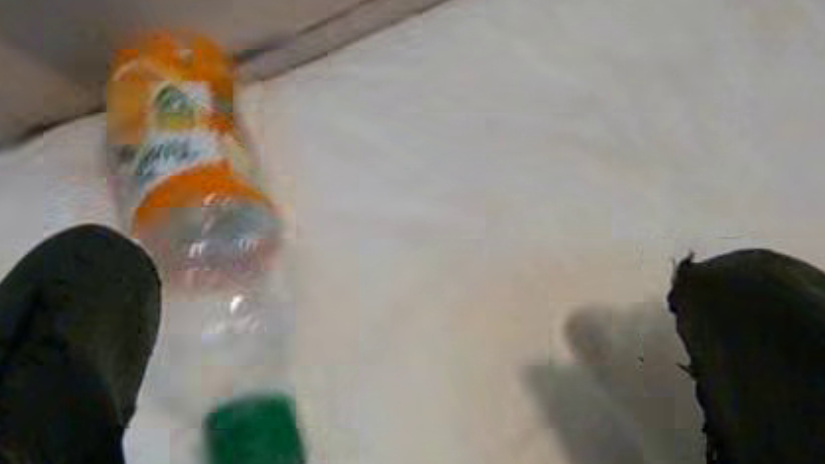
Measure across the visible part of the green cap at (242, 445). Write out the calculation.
True size ~ 2.8 cm
Opposite edges: (208, 452), (299, 434)
Size in pixels = sqrt((299 - 208)**2 + (452 - 434)**2) = 93 px
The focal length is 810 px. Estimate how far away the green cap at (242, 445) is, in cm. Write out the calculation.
Distance from the camera = focal length * true size / size in pixels = 810 * 2.8 / 93 = 24.4 cm
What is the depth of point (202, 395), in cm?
27.8
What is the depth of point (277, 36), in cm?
42.6
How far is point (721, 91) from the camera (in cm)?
51.6
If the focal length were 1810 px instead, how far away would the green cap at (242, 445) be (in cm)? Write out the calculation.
Distance from the camera = focal length * true size / size in pixels = 1810 * 2.8 / 93 = 54.5 cm
